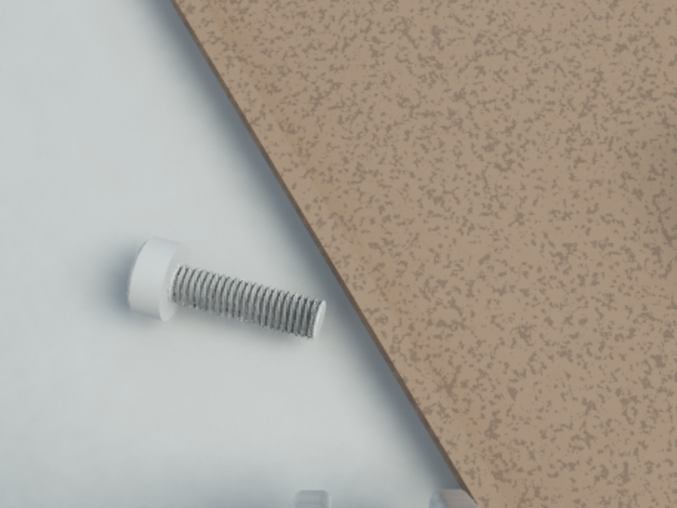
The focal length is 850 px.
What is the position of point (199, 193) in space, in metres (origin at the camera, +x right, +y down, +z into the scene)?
(-0.028, -0.012, 0.172)

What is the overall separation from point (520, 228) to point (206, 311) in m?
0.063

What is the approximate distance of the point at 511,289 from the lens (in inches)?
6.34

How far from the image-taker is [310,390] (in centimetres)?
16.0

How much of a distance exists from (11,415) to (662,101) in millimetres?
141

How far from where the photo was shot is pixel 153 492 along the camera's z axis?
0.512 ft

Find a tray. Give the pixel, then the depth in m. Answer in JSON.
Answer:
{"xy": [537, 203], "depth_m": 0.166}

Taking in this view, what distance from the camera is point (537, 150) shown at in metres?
0.169

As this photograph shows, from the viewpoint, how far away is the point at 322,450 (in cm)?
15.7

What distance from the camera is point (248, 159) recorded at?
17.4 centimetres

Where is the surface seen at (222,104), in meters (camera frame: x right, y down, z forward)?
(-0.024, -0.031, 0.178)

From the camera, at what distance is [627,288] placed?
0.526 feet

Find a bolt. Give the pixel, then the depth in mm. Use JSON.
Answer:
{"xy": [179, 283], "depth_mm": 156}

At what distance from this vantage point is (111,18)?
185mm
